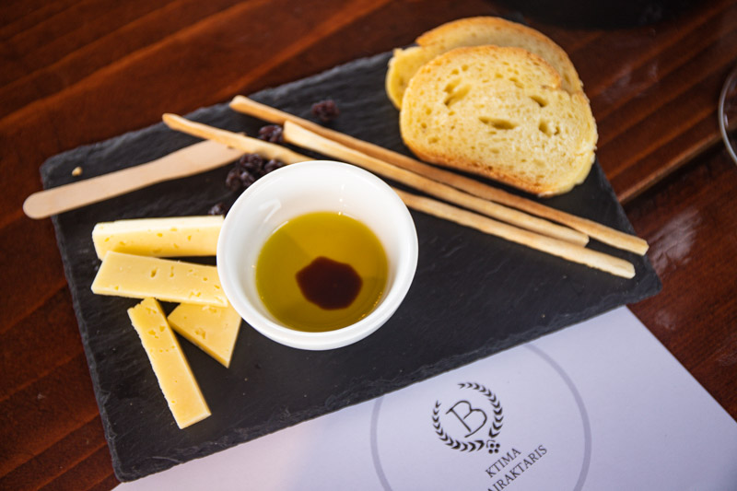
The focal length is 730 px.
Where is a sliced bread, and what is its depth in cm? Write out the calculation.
Position in the image: (499, 118)
Opposite edges: (407, 88), (593, 149)
Span in the image = sqrt((593 - 407)^2 + (149 - 88)^2) = 196 px
True span: about 8.1 cm
Distance from the camera = focal length * true span / span in the image = 730 * 8.1 / 196 = 30.2 cm
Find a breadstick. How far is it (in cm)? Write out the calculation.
Position in the image: (448, 177)
Opposite edges: (234, 99), (647, 247)
Span in the image = sqrt((647 - 234)^2 + (247 - 99)^2) = 439 px
True span: about 18.6 cm
Distance from the camera = focal length * true span / span in the image = 730 * 18.6 / 439 = 30.9 cm
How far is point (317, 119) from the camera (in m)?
0.324
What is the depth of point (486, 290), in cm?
30.3
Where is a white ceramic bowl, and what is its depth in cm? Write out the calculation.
Position in the image: (302, 201)
Opposite edges: (217, 262), (411, 221)
Span in the image = sqrt((411 - 217)^2 + (262 - 221)^2) = 198 px
True span: about 7.3 cm
Distance from the camera = focal length * true span / span in the image = 730 * 7.3 / 198 = 26.9 cm
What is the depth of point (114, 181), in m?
0.313
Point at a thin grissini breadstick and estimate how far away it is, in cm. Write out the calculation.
Position in the image: (462, 216)
Opposite edges: (171, 121), (632, 272)
Span in the image = sqrt((632 - 171)^2 + (272 - 121)^2) = 485 px
True span: about 20.2 cm
Distance from the camera = focal length * true span / span in the image = 730 * 20.2 / 485 = 30.4 cm
